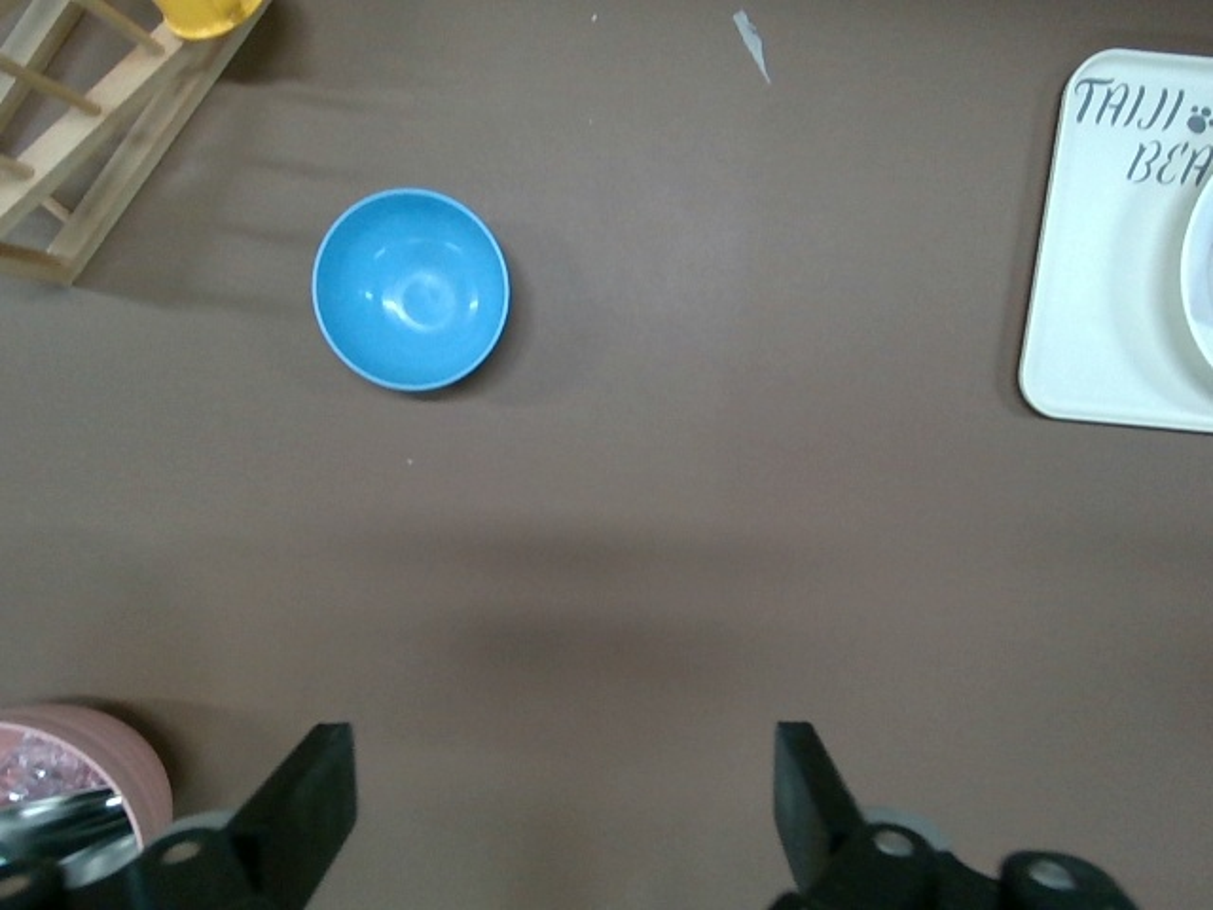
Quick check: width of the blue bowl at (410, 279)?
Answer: I'd estimate 132 millimetres.
